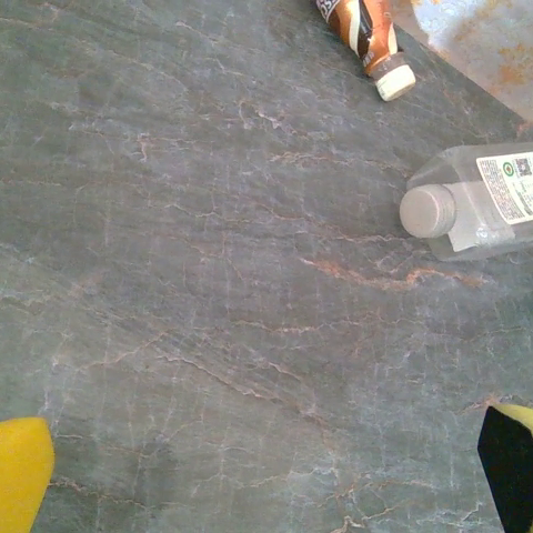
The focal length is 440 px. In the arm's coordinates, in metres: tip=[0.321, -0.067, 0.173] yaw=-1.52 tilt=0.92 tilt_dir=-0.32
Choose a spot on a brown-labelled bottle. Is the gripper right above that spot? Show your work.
Brown-labelled bottle: at (364, 28)
Where the gripper would land: (138, 438)
Gap right in the picture ≈ 0.154 m
Gap up in the picture ≈ 0.332 m
Picture right, in the arm's axes = (cos(yaw), sin(yaw)) = (cos(-1.52), sin(-1.52)) = (0.051, -0.999)
Picture up, in the arm's axes = (-sin(yaw), cos(yaw)) = (0.999, 0.051)
Move = gap right × picture right + gap up × picture up = 0.154 × (0.051, -0.999) + 0.332 × (0.999, 0.051) = (0.340, -0.137) m
New position = tip + move = (0.321, -0.067) + (0.340, -0.137) = (0.661, -0.204) m
Distance to move = √(0.340² + (-0.137)²) = 0.367 m
Lined up (within 0.02 m)? 0.367 ≥ 0.02, so no
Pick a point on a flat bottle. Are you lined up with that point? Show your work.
Flat bottle: at (493, 200)
Where the gripper would land: (138, 438)
Gap right in the picture ≈ 0.243 m
Gap up in the picture ≈ 0.170 m
Picture right, in the arm's axes = (cos(yaw), sin(yaw)) = (cos(-1.52), sin(-1.52)) = (0.051, -0.999)
Picture up, in the arm's axes = (-sin(yaw), cos(yaw)) = (0.999, 0.051)
Move = gap right × picture right + gap up × picture up = 0.243 × (0.051, -0.999) + 0.170 × (0.999, 0.051) = (0.182, -0.234) m
New position = tip + move = (0.321, -0.067) + (0.182, -0.234) = (0.503, -0.301) m
Distance to move = √(0.182² + (-0.234)²) = 0.296 m
Lined up (within 0.02 m)? 0.296 ≥ 0.02, so no
